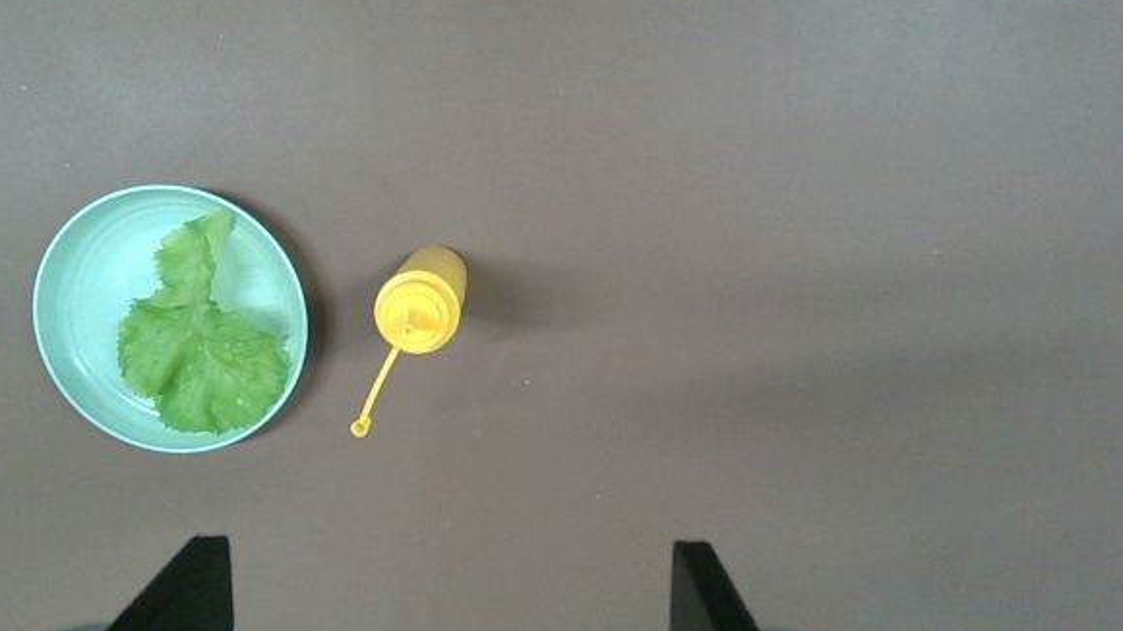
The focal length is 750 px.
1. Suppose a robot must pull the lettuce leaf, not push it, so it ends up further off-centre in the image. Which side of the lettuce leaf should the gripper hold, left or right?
left
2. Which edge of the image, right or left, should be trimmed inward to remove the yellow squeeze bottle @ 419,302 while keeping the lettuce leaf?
right
